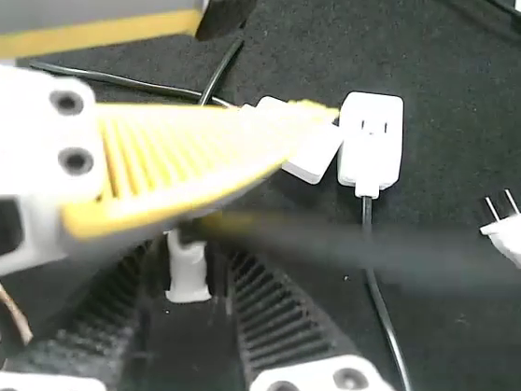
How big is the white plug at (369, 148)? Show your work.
Real span: about 5.8 cm
Opposite edges: (368, 196), (372, 93)
Span in the image = sqrt((372 - 368)^2 + (196 - 93)^2) = 103 px
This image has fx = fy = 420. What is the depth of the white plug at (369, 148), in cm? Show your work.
Depth = focal length * real span / span in the image = 420 * 5.8 / 103 = 23.7 cm
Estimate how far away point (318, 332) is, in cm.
8.9
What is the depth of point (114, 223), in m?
0.07
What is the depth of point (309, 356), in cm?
8.5
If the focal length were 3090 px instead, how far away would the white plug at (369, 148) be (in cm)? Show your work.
Depth = focal length * real span / span in the image = 3090 * 5.8 / 103 = 174.0 cm
